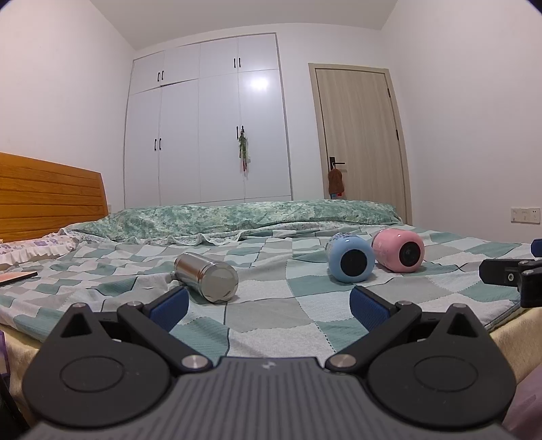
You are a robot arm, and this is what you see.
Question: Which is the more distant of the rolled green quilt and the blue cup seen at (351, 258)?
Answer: The rolled green quilt

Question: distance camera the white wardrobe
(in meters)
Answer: ~2.326 metres

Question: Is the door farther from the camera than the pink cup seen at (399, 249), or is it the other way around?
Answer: The door

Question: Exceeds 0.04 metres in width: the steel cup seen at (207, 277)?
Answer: Yes

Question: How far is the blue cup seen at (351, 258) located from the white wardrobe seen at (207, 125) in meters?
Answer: ~2.321 metres

